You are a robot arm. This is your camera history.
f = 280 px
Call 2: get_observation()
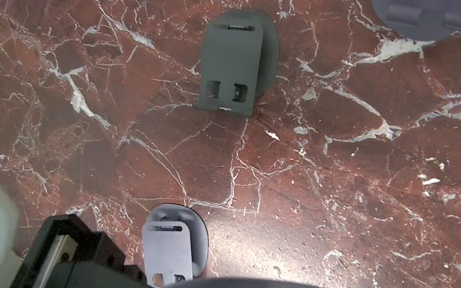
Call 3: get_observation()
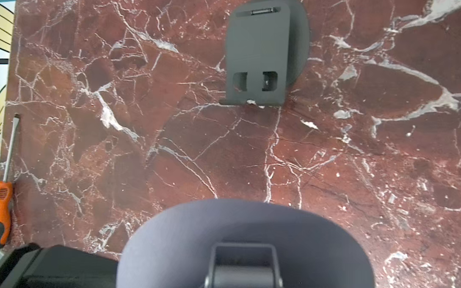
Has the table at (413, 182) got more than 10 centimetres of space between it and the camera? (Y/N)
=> Y
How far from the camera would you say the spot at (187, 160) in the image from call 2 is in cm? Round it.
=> 32 centimetres
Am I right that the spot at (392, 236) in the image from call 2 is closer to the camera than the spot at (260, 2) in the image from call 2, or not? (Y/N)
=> Y
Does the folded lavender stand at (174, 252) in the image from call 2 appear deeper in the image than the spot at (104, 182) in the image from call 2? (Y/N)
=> N
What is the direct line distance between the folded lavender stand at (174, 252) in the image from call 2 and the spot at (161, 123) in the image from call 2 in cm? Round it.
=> 13 centimetres
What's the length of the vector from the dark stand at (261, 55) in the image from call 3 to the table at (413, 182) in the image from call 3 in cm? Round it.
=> 16 centimetres
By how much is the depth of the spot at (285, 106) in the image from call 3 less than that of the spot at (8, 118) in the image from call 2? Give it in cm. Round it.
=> 15 centimetres
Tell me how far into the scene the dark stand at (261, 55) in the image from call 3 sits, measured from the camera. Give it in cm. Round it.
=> 26 centimetres
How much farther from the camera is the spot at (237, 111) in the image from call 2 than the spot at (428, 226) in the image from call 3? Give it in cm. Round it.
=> 7 centimetres
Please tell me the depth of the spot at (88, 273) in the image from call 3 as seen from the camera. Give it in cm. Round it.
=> 13 centimetres
